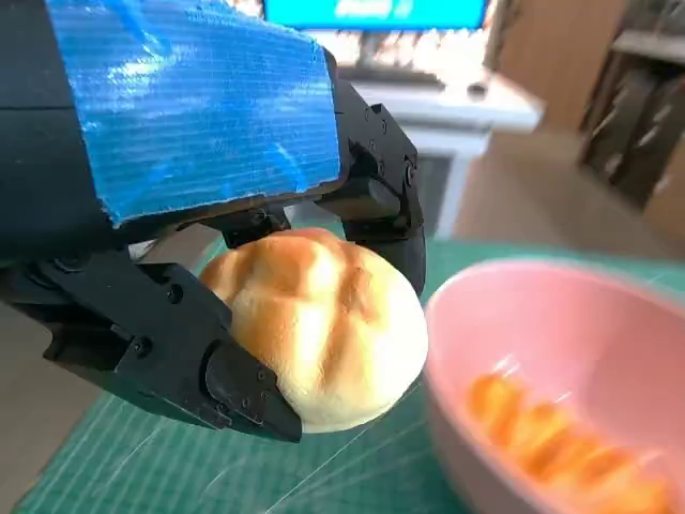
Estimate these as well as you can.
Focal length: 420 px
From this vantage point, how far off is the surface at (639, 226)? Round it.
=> Seen from the camera, the surface at (639, 226) lies at a depth of 88 inches.
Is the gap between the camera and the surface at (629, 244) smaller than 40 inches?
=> no
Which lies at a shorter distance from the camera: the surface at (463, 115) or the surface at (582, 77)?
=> Comparing how far the surface at (463, 115) and the surface at (582, 77) are from the camera, the nearer is the surface at (463, 115).
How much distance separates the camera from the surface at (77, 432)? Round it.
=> Seen from the camera, the surface at (77, 432) lies at a depth of 10 inches.
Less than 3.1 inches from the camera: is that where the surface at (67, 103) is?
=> yes
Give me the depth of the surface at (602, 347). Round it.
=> Looking through the camera, the surface at (602, 347) is about 11 inches away.
